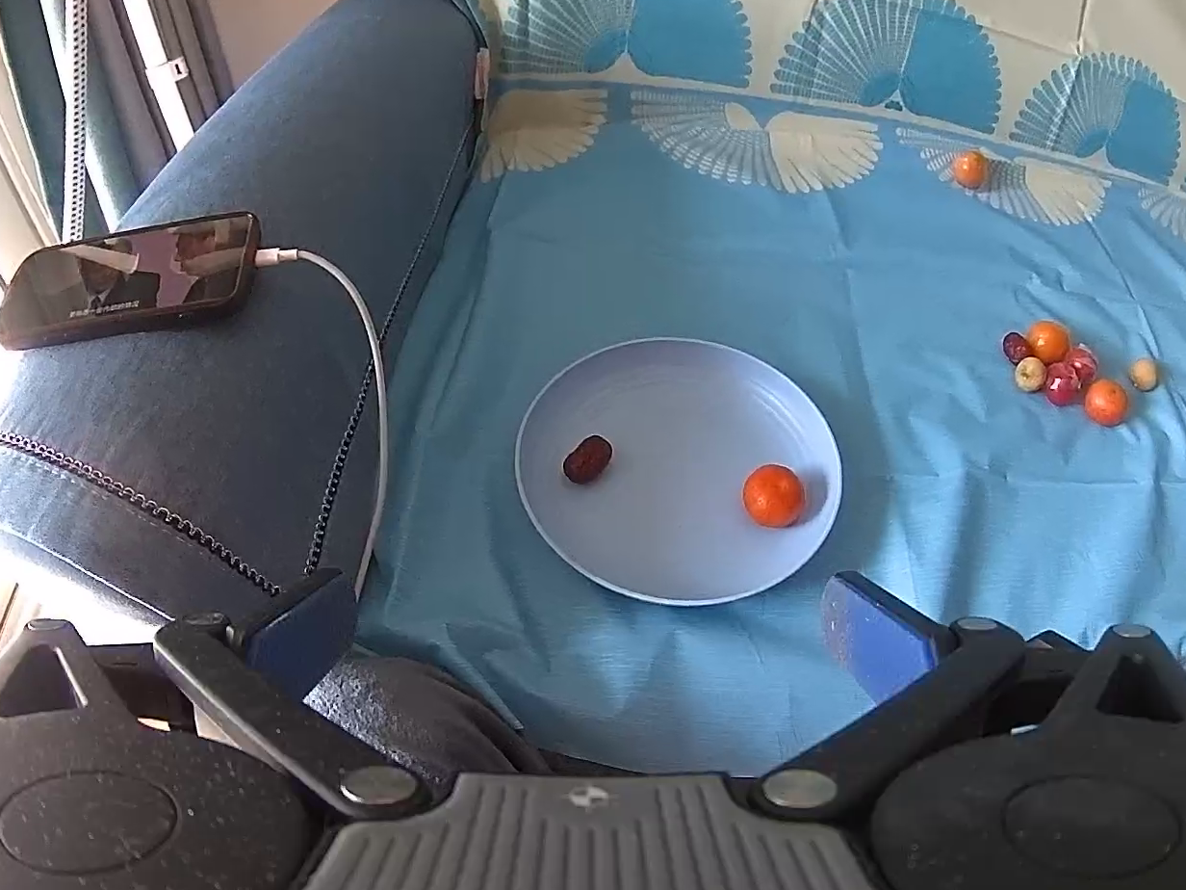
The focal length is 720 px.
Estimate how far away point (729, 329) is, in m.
0.538
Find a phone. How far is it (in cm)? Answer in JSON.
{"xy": [130, 293], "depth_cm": 31.6}
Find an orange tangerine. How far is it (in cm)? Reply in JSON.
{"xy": [774, 494], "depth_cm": 40.8}
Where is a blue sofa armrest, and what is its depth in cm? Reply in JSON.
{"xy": [278, 222], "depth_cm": 38.8}
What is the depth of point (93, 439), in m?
0.270
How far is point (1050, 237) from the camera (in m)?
0.613
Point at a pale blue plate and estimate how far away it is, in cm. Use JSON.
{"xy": [615, 560], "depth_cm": 40.2}
